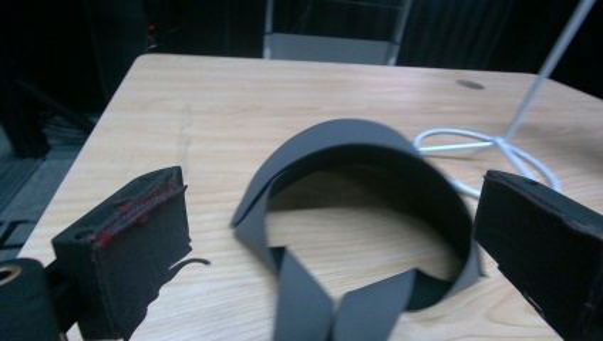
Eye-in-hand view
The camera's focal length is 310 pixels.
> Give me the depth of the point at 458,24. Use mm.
2261 mm
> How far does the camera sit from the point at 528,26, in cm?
133.7 cm
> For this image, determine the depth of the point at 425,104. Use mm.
437 mm
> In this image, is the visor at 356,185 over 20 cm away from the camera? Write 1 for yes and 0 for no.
1
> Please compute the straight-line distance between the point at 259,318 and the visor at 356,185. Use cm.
13.9 cm
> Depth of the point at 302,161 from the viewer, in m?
0.186 m
